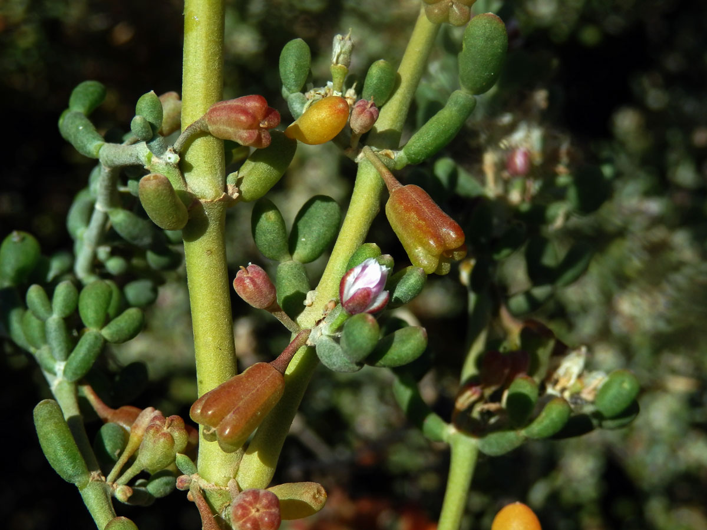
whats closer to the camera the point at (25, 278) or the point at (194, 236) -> point at (194, 236)
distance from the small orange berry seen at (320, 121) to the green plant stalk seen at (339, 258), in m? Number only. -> 0.016
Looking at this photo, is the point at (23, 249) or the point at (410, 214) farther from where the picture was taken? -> point at (23, 249)
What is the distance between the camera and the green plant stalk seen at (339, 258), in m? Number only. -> 0.120
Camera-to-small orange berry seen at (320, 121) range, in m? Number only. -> 0.114
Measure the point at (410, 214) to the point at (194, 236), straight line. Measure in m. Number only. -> 0.023
